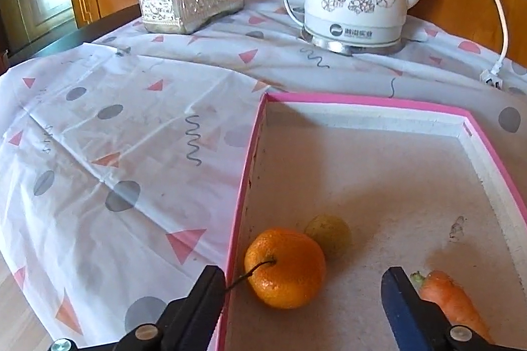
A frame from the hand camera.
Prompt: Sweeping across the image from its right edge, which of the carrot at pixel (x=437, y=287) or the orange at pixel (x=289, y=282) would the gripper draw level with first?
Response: The carrot.

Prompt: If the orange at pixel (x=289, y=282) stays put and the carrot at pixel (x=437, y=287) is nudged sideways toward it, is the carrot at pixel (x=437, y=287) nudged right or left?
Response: Left.

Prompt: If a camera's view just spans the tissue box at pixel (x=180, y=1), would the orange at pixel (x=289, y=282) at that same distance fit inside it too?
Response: Yes.

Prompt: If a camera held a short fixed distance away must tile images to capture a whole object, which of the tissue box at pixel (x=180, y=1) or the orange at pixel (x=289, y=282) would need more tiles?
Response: The tissue box.

